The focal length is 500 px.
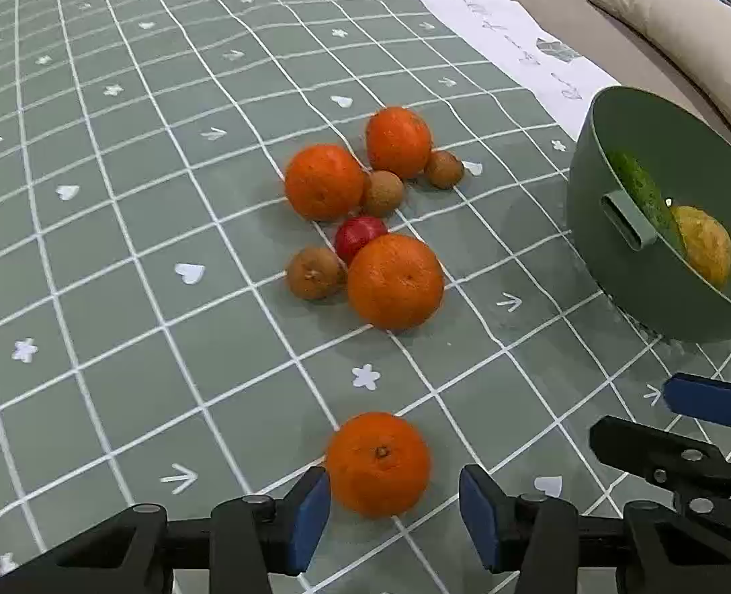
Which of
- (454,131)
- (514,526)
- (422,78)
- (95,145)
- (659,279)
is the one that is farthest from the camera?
(422,78)

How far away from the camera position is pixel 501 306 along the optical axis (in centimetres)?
27.4

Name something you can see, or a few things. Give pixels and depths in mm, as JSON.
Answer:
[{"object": "lone orange", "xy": [379, 464], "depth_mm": 183}, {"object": "green checked tablecloth", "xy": [123, 246], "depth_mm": 251}, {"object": "red fruit", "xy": [358, 236], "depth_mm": 256}]

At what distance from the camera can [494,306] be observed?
0.273 metres

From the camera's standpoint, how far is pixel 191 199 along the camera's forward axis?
0.275m

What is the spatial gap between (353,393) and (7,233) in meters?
0.226

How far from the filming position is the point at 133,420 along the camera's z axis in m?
0.205

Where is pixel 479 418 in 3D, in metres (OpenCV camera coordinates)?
(0.055, 0.059, 0.235)

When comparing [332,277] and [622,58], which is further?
[622,58]

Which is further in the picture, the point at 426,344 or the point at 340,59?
the point at 340,59

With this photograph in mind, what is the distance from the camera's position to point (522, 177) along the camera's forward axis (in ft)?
1.107

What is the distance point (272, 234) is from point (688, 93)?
575 mm

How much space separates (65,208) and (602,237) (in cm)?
31.1

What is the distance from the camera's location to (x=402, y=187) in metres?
0.284

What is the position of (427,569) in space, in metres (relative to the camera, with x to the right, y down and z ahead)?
(0.026, 0.118, 0.194)

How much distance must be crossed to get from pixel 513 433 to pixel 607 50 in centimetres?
52.5

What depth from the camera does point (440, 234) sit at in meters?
0.294

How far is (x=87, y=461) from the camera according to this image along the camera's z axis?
0.623 feet
